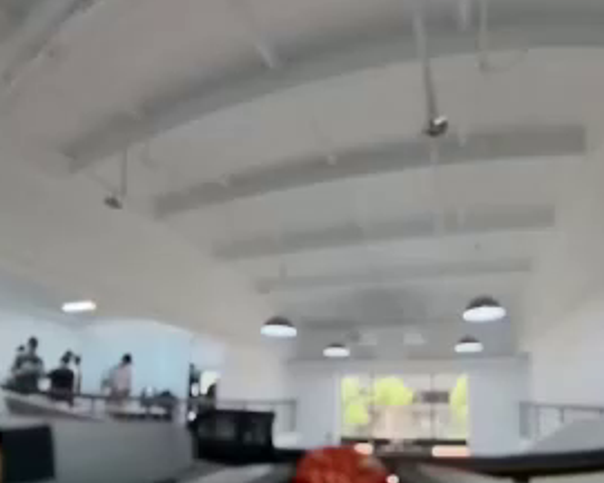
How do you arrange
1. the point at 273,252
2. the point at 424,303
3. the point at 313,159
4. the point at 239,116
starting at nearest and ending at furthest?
the point at 239,116, the point at 313,159, the point at 273,252, the point at 424,303

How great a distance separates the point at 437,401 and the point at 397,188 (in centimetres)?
506.3

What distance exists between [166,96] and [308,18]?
1637 millimetres

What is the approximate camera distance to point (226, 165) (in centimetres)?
437.6

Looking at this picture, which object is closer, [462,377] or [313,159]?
[313,159]

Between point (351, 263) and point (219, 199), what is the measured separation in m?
2.79

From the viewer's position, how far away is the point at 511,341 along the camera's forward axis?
251.67 inches

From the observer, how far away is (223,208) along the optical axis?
5.20m

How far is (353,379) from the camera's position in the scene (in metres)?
7.06

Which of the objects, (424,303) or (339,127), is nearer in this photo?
(339,127)

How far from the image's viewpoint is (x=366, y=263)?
6.28 metres

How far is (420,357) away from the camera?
693.3cm

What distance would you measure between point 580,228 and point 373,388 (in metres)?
5.33

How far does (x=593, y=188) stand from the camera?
117.64 inches

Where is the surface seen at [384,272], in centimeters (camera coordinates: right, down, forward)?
(158.6, 57.9, 633.5)

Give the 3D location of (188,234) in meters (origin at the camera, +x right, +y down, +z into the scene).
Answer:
(-2.055, -0.153, 6.059)

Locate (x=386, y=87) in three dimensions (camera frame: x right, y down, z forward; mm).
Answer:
(759, -1457, 3043)

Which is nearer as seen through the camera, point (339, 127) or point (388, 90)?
point (388, 90)

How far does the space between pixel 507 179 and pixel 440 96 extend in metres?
1.63

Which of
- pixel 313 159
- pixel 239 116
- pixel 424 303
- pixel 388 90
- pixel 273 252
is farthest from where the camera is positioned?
pixel 424 303

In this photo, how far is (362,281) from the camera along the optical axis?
6.43m

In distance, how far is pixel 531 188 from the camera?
391.9 cm

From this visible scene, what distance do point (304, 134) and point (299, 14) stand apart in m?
1.42
